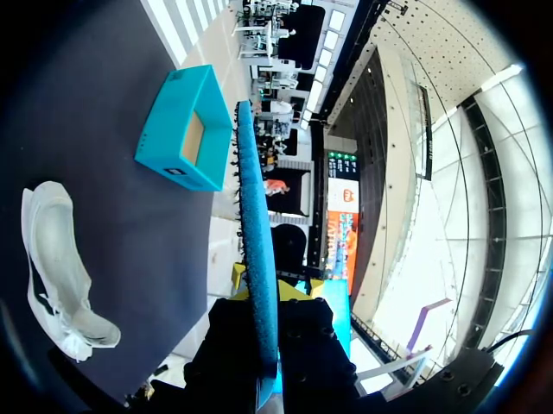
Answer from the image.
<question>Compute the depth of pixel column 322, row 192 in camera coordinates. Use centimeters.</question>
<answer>The camera is 743.0 cm from pixel column 322, row 192.</answer>
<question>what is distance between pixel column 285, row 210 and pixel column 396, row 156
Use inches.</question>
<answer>roughly 197.7 in</answer>
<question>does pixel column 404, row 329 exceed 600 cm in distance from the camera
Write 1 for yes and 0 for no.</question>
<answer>0</answer>
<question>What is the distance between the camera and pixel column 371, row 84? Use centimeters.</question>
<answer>536.8 cm or so.</answer>
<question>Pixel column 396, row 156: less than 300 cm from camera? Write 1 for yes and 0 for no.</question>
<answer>0</answer>
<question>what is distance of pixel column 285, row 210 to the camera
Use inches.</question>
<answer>Approximately 313.3 in.</answer>
